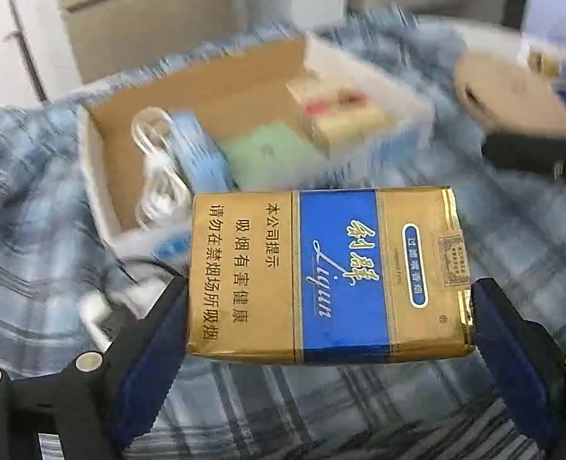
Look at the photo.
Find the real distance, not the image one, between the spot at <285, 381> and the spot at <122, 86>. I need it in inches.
Approximately 14.6 in

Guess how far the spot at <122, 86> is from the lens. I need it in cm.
Approximately 40.4 cm

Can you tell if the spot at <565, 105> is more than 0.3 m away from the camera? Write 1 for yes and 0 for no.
0

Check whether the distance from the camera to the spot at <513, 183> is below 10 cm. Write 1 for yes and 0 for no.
0

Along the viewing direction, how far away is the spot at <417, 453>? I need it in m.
Approximately 0.135 m

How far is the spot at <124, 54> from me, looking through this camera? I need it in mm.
Approximately 1029 mm

